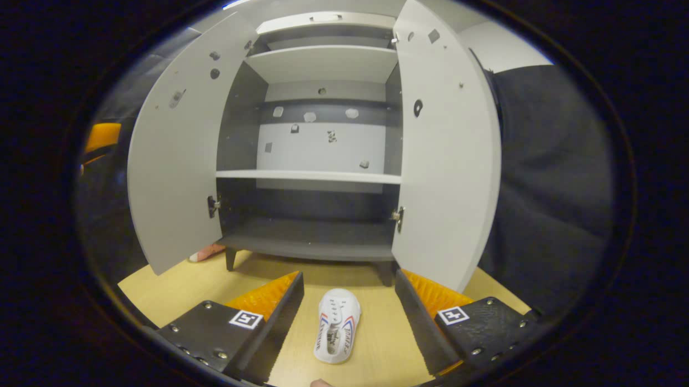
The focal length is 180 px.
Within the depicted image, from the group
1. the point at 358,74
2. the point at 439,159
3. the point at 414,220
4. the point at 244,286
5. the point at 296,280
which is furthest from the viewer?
the point at 358,74

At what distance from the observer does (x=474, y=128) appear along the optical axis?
14.3cm

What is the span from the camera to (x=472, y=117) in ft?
0.471

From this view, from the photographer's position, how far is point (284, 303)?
0.090m

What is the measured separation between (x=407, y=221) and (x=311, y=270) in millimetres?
320

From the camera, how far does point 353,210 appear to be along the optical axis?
0.673m

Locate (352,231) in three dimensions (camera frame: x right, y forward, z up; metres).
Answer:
(0.022, 0.522, -0.128)

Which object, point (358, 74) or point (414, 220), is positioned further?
point (358, 74)

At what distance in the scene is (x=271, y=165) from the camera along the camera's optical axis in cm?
66.1

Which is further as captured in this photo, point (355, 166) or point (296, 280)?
point (355, 166)

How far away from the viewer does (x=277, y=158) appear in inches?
25.87

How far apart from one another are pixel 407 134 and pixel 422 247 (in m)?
0.264

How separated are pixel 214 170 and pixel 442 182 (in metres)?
0.474

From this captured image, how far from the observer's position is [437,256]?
20.7 centimetres

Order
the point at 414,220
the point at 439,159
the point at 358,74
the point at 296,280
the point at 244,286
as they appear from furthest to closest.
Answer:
the point at 358,74
the point at 244,286
the point at 414,220
the point at 439,159
the point at 296,280

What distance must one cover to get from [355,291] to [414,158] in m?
0.376

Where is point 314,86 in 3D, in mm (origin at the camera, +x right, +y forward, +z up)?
(-124, 599, 499)

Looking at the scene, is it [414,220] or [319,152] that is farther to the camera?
[319,152]

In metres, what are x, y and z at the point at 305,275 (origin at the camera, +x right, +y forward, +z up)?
(-0.110, 0.441, -0.259)

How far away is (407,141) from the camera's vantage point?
13.93 inches

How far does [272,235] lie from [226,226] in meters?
0.139

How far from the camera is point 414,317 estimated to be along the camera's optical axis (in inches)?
3.25

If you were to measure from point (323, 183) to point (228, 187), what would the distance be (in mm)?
335
